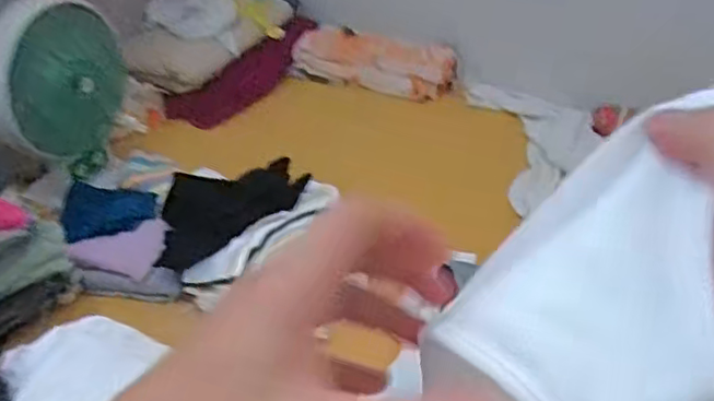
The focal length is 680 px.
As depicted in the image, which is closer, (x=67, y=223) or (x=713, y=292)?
(x=713, y=292)

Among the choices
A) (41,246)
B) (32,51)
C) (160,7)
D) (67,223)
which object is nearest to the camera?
(41,246)

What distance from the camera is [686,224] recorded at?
21.1 centimetres

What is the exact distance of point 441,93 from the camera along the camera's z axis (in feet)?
5.860

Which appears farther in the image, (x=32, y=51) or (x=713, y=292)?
(x=32, y=51)

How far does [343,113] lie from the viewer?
1.790 m

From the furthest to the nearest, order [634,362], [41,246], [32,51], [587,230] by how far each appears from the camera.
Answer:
[32,51] > [41,246] > [587,230] > [634,362]

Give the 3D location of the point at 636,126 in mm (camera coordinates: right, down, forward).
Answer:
(100, -26, 240)

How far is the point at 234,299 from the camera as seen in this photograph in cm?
20.2

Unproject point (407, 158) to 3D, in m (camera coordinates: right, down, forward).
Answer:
(0.132, -0.108, 1.777)

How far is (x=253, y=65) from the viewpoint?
67.50 inches

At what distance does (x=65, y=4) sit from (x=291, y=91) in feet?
2.162

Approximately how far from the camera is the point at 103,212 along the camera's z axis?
139.7 cm

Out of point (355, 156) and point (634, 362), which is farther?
point (355, 156)

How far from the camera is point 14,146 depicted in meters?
1.239

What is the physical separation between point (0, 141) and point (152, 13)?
1.970 ft

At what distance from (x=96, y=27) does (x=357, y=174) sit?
2.422 feet

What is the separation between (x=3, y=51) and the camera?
1178 mm

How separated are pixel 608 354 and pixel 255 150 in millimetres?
1580

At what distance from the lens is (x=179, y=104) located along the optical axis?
1611 mm

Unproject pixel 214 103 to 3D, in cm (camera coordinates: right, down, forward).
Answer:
(-34.5, -23.6, 166.7)

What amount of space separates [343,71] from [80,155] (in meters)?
0.739

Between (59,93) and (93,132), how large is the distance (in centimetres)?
10.7
